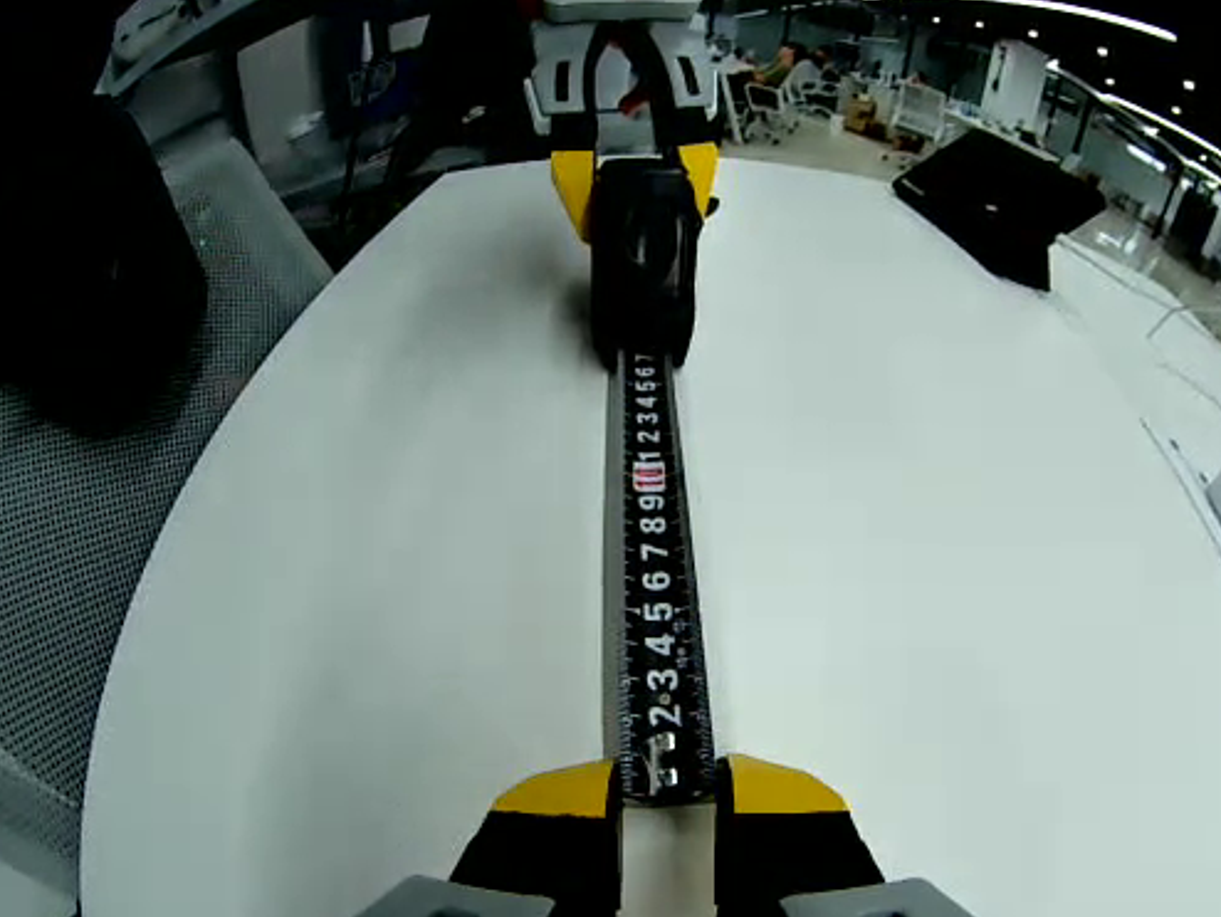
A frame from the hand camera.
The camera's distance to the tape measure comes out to 13.2 cm.
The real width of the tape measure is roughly 2.4 cm.
